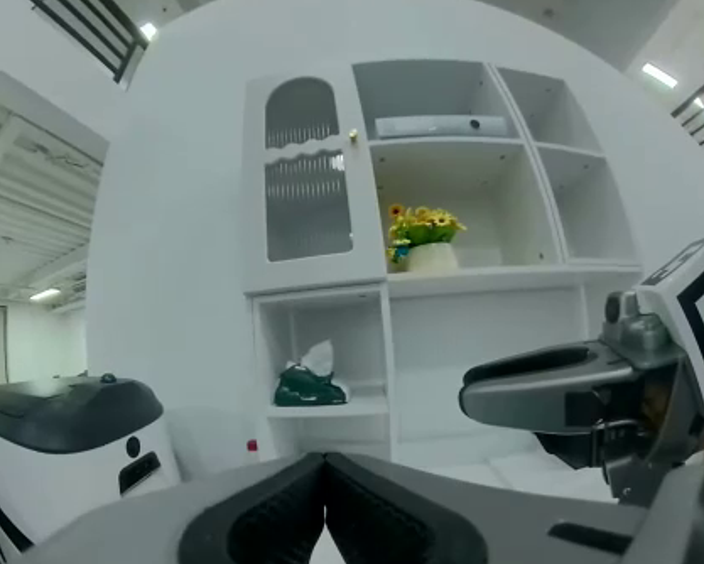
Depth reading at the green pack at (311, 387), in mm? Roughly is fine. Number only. 490
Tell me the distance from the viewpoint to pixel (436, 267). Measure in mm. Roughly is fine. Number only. 559
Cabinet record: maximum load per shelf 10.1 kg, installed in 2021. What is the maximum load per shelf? 10.1 kg
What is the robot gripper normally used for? Grasping and holding objects.
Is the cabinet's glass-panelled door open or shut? The glass-panelled door is shut.
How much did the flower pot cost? Can't tell from the photo.
